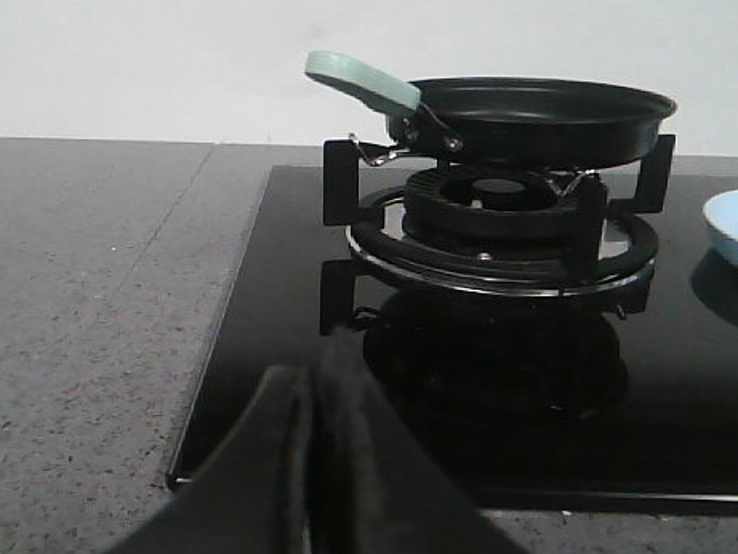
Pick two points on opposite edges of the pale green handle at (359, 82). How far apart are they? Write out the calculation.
True size ≈ 5.7 cm
Edge pixels: (308, 59), (416, 108)
Size in pixels = √((416 - 308)² + (108 - 59)²) = 119 px
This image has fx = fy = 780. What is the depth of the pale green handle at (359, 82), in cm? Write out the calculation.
Distance from the camera = focal length · true size / size in pixels = 780 · 5.7 / 119 = 37.4 cm
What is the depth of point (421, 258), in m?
0.409
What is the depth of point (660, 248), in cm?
47.4
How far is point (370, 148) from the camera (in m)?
0.434
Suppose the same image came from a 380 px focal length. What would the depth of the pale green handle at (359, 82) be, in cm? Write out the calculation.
Distance from the camera = focal length · true size / size in pixels = 380 · 5.7 / 119 = 18.2 cm
